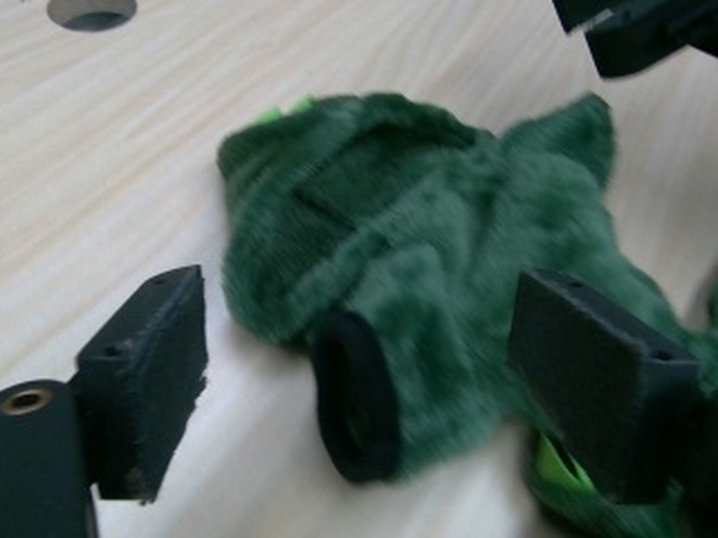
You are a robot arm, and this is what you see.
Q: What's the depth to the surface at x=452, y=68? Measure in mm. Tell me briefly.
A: In this image, the depth of the surface at x=452, y=68 is roughly 296 millimeters.
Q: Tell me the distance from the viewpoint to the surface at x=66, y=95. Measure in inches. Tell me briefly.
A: The z-distance from the camera to the surface at x=66, y=95 is 9.1 inches.
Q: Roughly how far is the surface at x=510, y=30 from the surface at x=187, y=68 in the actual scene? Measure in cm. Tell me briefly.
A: Between the surface at x=510, y=30 and the surface at x=187, y=68, the distance is 21.1 centimeters.
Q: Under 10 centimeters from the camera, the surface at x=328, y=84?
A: no
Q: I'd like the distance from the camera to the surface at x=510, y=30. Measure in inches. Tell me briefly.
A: The distance between the lens and the surface at x=510, y=30 is 12.9 inches.
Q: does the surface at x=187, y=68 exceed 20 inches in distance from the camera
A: no
